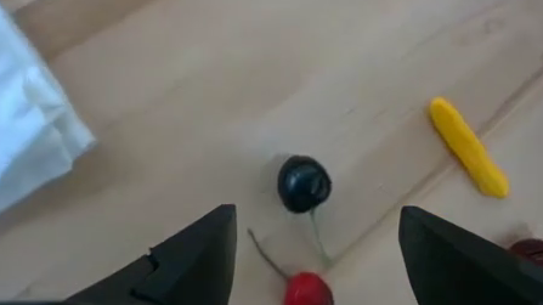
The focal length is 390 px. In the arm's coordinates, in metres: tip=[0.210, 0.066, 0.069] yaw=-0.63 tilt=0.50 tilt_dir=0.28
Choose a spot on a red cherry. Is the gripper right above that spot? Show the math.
Red cherry: at (309, 300)
Spot straight below the gripper: (256, 202)
Offset right in the picture ≈ 0.019 m
Offset up in the picture ≈ -0.042 m
Picture right, in the arm's axes = (cos(yaw), sin(yaw)) = (cos(-0.63), sin(-0.63)) = (0.808, -0.589)
Picture up, in the arm's axes = (-sin(yaw), cos(yaw)) = (0.589, 0.808)
Move = offset right × picture right + offset up × picture up = 0.019 × (0.808, -0.589) + (-0.042) × (0.589, 0.808) = (-0.009, -0.045) m
Target = tip + move = (0.210, 0.066) + (-0.009, -0.045) = (0.201, 0.021) m
Length of the move = √((-0.009)² + (-0.045)²) = 0.046 m
Lined up (within 0.02 m)? 0.046 ≥ 0.02, so no
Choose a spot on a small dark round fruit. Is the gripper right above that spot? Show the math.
Small dark round fruit: at (303, 178)
Spot straight below the gripper: (256, 202)
Offset right in the picture ≈ 0.015 m
Offset up in the picture ≈ 0.011 m
Picture right, in the arm's axes = (cos(yaw), sin(yaw)) = (cos(-0.63), sin(-0.63)) = (0.808, -0.589)
Picture up, in the arm's axes = (-sin(yaw), cos(yaw)) = (0.589, 0.808)
Move = offset right × picture right + offset up × picture up = 0.015 × (0.808, -0.589) + 0.011 × (0.589, 0.808) = (0.019, 0.000) m
Target = tip + move = (0.210, 0.066) + (0.019, 0.000) = (0.229, 0.066) m
Length of the move = √(0.019² + 0.000²) = 0.019 m
Lined up (within 0.02 m)? 0.019 < 0.02, so yes
